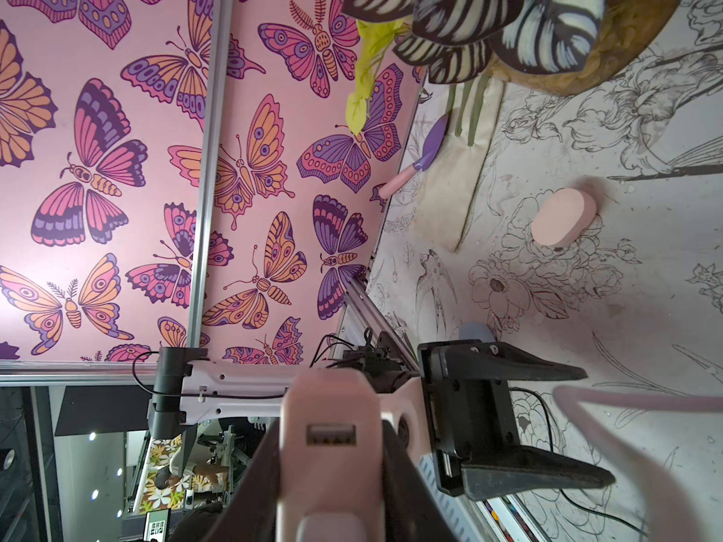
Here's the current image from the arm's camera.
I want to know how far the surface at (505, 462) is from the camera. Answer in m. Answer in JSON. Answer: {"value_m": 0.214}
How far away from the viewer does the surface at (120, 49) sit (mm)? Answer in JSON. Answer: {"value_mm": 484}
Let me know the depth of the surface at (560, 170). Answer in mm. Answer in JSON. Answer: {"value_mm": 367}
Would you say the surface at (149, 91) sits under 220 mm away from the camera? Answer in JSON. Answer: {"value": false}
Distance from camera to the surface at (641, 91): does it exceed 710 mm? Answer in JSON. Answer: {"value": false}
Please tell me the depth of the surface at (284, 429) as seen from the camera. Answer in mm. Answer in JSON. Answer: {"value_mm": 74}
